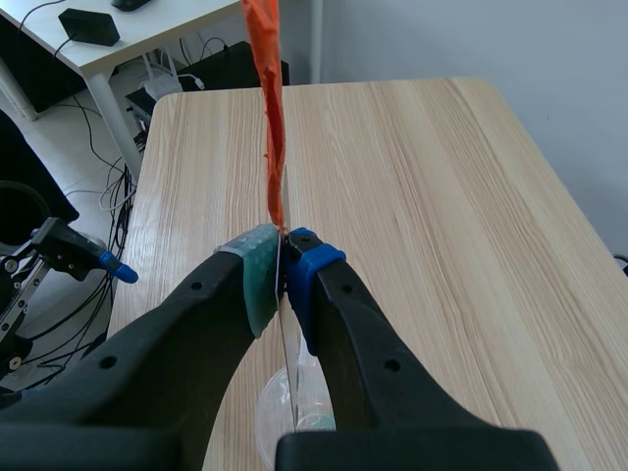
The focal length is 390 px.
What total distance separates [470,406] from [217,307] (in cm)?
36.1

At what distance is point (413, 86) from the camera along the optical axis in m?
0.68

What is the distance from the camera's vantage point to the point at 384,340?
0.07 meters

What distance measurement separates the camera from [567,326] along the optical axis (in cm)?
42.0

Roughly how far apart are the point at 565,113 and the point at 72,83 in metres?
1.94

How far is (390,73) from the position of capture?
105.3cm

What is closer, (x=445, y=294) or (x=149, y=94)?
(x=445, y=294)

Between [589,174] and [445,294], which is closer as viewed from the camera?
[445,294]

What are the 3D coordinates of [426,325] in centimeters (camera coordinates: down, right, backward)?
(10.0, 11.6, -41.8)

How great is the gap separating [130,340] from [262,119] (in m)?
0.58

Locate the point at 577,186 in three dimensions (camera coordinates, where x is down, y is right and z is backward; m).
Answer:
(-0.094, 0.519, -0.765)

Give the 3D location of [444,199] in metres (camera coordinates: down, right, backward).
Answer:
(-0.046, 0.170, -0.526)

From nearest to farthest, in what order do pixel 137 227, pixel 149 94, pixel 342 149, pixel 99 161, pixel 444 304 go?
pixel 444 304 → pixel 137 227 → pixel 342 149 → pixel 149 94 → pixel 99 161

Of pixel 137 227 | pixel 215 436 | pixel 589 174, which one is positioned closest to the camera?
pixel 215 436

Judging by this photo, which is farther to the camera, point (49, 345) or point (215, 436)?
point (49, 345)

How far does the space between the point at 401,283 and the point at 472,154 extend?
0.852 ft

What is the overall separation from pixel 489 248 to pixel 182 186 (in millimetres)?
411

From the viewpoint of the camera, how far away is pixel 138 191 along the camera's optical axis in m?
0.52

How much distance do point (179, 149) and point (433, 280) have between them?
0.40m

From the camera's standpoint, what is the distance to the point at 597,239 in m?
0.49

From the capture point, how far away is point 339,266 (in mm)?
101

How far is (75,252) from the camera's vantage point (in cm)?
33.0

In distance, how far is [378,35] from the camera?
40.33 inches
